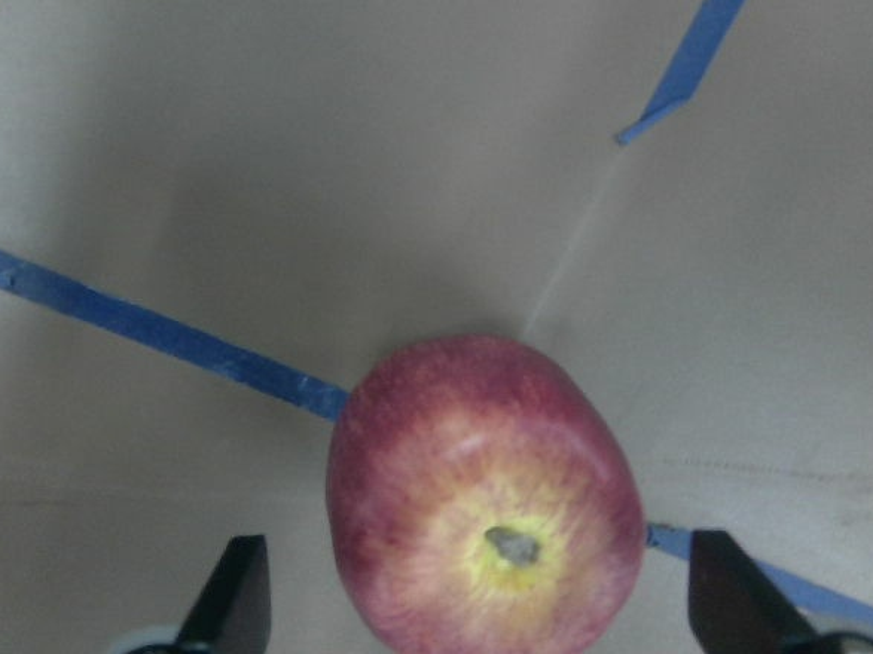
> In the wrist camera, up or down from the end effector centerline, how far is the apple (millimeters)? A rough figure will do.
up: 19 millimetres
